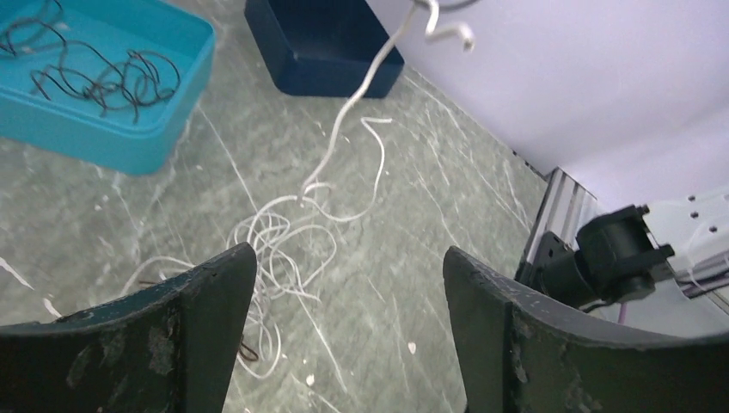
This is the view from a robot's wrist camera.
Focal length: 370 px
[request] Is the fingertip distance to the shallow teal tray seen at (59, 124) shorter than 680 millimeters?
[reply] Yes.
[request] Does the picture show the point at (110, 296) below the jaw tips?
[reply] Yes.
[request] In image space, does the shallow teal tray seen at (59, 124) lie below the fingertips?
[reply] No.
